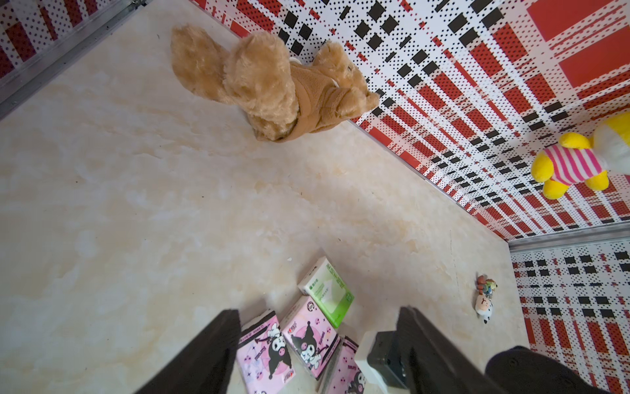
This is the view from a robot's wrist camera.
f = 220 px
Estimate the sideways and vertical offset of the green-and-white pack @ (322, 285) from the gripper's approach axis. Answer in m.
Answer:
Right: 0.007m, down: 0.157m
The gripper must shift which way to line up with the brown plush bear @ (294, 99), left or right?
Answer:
Left
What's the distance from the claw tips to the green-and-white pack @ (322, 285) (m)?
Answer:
0.224m
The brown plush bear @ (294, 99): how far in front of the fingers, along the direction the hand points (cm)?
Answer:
23.4cm
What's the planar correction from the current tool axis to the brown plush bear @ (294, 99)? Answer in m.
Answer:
Left: 0.029m, up: 0.063m
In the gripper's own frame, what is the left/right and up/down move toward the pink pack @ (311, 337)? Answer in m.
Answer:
Left: 0.007m, down: 0.188m
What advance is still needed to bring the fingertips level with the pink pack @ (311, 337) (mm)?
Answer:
110mm
